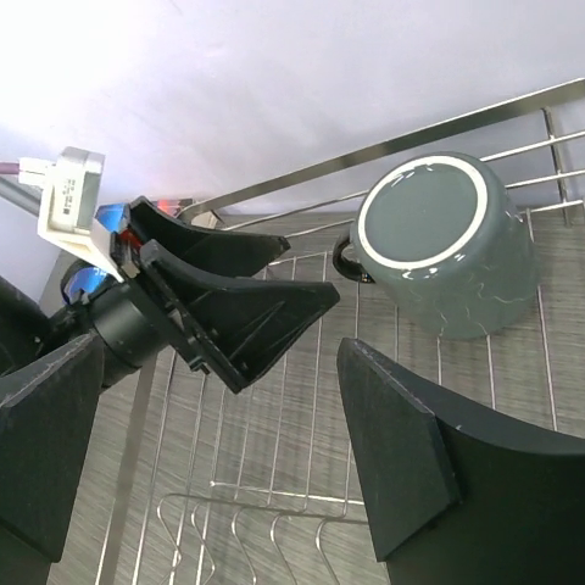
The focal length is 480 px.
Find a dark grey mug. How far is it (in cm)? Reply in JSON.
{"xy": [438, 234], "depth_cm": 25.0}
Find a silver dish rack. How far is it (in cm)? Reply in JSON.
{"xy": [238, 492], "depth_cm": 39.4}
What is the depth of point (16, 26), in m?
0.361
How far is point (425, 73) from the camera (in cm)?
27.2
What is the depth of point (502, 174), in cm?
32.2
